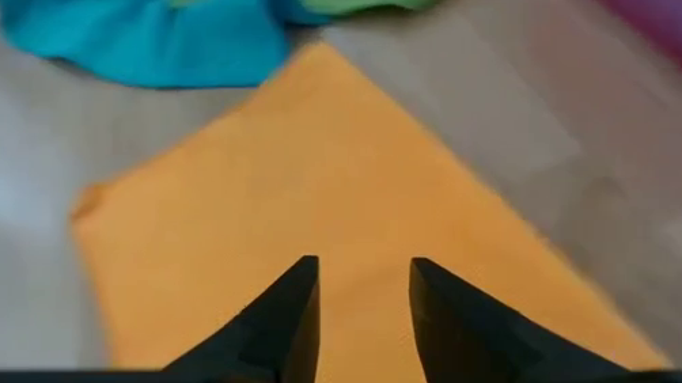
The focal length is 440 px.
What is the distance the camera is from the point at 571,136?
0.23 m

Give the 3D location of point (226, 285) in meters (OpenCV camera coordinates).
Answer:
(-0.061, 0.050, 0.232)

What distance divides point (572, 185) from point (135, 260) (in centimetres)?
24.2

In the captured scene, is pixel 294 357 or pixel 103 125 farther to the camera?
pixel 103 125

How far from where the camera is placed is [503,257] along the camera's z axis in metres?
0.20

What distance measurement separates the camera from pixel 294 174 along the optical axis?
10.24 inches

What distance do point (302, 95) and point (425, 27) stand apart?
0.313 feet

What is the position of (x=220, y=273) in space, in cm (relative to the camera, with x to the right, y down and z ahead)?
(-6.6, 4.5, 23.7)

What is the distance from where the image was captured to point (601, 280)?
190mm

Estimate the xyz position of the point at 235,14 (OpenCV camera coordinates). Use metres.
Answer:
(-0.076, -0.128, 0.318)

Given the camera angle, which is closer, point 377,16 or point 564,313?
point 564,313

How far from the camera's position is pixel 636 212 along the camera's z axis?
0.662 feet

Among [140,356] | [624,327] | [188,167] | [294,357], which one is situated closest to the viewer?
[294,357]

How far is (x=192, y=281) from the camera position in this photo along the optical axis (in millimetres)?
238

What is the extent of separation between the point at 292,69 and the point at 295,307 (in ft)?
0.84

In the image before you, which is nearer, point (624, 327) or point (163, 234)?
point (624, 327)

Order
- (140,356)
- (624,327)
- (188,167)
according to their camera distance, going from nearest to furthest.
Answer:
(624,327)
(140,356)
(188,167)

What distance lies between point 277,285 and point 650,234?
0.609 ft

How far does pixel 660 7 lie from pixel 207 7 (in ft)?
0.95

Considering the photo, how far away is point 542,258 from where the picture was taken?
200 millimetres

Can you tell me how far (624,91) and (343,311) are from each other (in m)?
0.19

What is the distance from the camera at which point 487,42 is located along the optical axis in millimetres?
279

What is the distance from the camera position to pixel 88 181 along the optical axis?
301 mm
